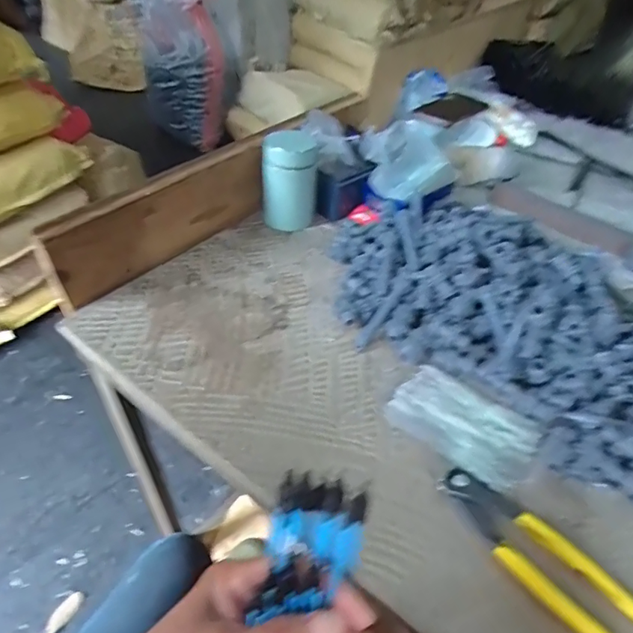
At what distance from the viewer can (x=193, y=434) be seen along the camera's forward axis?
407 millimetres

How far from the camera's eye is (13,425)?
1.227 metres

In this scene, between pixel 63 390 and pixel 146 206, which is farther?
pixel 63 390

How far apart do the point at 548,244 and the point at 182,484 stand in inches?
39.50

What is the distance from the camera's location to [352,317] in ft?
1.655

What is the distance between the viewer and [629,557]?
35.9 cm

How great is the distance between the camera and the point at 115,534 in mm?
1068

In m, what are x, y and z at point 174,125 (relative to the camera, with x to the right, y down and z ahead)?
(-0.714, -0.963, 2.414)

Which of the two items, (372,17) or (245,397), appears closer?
(245,397)

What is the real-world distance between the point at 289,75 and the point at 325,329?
6.959ft

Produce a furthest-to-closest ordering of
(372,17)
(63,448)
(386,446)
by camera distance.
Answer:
(372,17) → (63,448) → (386,446)

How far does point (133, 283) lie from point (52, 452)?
2.894 ft

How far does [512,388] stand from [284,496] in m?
0.273

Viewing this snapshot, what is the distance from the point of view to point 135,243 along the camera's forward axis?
533 mm

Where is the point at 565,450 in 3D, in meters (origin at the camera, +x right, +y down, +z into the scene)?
(0.206, 0.110, 0.396)

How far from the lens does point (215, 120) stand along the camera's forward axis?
2.474 metres

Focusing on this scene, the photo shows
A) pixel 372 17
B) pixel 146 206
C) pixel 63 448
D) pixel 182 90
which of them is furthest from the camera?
pixel 372 17

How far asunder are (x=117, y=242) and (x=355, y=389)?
29.0 centimetres

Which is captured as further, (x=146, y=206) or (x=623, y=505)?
(x=146, y=206)

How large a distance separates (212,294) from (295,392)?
0.163 m

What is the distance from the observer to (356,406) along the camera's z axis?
1.446ft

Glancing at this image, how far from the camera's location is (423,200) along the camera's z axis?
2.071 ft

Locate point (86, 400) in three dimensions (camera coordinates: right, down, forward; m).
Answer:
(-0.628, 0.230, 1.308)
